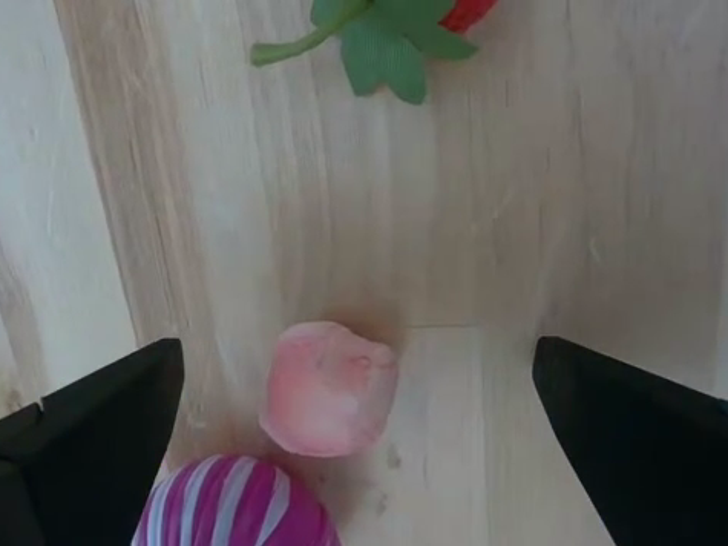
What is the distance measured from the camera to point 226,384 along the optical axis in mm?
133

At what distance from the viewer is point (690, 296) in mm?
106

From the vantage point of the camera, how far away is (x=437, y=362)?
12.0 cm

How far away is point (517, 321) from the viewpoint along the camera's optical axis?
11.4 centimetres

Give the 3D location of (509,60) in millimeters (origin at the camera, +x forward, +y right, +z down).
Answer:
(100, 28, -41)

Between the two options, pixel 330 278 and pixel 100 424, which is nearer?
pixel 100 424

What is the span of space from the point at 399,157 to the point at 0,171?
0.11m

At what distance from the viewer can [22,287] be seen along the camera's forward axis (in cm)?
13.7

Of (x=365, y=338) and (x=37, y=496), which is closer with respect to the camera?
(x=37, y=496)

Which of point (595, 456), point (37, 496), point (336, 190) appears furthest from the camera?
point (336, 190)

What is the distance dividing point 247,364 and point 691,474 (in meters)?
0.10

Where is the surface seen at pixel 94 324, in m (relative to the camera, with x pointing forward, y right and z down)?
(0.136, -0.078, 0.015)

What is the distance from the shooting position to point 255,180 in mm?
116

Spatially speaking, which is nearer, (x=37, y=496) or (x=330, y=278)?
(x=37, y=496)

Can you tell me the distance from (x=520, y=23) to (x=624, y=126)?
0.092ft

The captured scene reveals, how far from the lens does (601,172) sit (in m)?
0.10

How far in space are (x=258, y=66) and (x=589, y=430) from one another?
0.10 metres

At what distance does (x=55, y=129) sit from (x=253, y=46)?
5.8 cm

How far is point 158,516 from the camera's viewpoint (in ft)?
0.37

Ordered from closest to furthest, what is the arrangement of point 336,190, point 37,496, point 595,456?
1. point 37,496
2. point 595,456
3. point 336,190

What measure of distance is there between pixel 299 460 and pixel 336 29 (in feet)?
0.35

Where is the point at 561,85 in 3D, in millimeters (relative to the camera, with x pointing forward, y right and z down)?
(99, 38, -36)

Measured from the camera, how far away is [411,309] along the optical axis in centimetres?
11.8
